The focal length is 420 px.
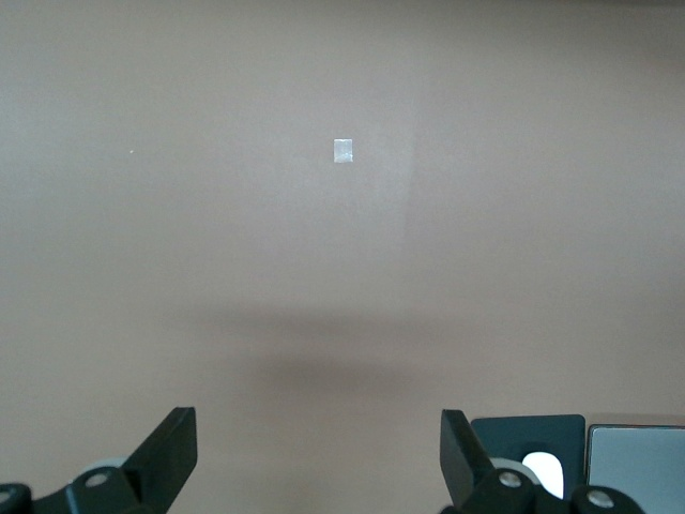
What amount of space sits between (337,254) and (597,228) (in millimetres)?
351

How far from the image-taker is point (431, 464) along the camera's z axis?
582mm

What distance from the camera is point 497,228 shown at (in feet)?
1.814

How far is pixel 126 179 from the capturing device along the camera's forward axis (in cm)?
54.6

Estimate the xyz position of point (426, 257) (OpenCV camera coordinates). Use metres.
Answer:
(0.108, -0.006, 0.556)

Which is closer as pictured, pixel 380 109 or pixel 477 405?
pixel 380 109

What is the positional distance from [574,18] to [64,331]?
2.599ft

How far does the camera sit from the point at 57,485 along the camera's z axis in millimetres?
582

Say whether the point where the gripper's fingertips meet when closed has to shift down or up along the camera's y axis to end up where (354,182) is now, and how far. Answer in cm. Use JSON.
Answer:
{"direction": "up", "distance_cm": 16.6}

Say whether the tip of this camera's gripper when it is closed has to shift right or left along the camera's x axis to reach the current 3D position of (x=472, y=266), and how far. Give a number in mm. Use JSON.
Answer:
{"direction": "right", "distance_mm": 181}

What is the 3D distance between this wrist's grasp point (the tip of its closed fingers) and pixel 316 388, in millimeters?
424

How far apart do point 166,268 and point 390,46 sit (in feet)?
1.357

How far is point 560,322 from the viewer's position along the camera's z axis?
56.4 cm

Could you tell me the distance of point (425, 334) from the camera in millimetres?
566

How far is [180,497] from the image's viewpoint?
58.5 centimetres

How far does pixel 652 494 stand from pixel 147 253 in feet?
2.535

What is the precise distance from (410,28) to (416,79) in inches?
2.55

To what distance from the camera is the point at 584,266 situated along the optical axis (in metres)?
0.557

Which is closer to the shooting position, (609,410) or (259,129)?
(259,129)

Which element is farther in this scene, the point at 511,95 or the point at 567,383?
the point at 567,383

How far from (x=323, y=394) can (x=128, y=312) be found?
0.947 ft

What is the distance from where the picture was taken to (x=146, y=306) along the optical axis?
56.0 cm

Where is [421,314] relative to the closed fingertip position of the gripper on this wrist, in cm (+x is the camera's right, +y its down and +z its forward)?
(11.2, 0.9, 39.9)

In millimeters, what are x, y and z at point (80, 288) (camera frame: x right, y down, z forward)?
(-359, 36, 558)

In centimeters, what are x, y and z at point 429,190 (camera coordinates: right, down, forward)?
(11.1, -9.5, 54.8)
